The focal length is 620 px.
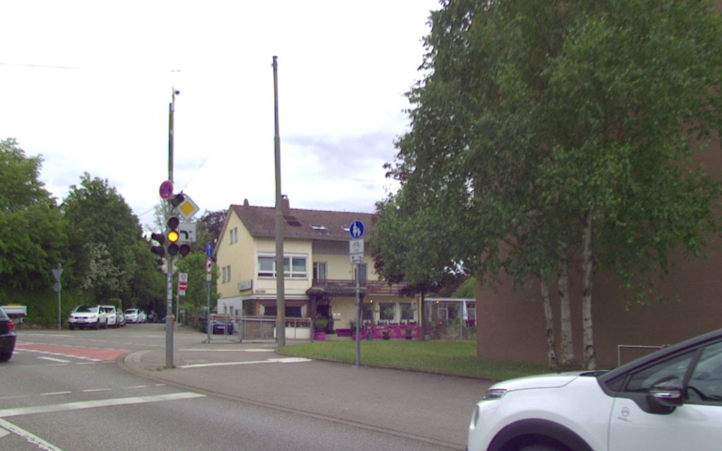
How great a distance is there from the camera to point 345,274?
48.9m

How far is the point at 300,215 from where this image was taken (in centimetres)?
5194

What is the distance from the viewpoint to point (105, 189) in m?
47.8

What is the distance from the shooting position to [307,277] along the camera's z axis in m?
45.9

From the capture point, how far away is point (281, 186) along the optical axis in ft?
73.2

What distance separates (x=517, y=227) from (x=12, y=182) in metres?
37.8

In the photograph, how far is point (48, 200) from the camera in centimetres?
3988

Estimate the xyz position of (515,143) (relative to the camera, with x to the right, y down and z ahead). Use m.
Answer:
(2.44, -1.25, 10.29)

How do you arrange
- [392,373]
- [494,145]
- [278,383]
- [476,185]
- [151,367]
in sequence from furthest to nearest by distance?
[151,367], [392,373], [476,185], [278,383], [494,145]

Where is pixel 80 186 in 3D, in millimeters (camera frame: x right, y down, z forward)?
(-22198, -2995, 47816)

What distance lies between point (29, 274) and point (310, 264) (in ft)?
63.0

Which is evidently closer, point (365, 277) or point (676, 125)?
point (676, 125)

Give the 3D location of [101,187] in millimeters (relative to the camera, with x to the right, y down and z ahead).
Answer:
(-20345, -2888, 47456)

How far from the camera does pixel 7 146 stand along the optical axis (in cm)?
3943

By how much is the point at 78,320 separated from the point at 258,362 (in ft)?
88.8

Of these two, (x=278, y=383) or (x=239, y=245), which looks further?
(x=239, y=245)

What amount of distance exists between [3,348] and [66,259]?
29.7m

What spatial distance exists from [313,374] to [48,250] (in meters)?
31.6

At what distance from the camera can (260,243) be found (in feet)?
146

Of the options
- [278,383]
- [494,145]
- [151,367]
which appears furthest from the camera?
[151,367]

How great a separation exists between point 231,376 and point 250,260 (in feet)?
109

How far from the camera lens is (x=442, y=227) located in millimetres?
11621

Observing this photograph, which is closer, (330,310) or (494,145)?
(494,145)
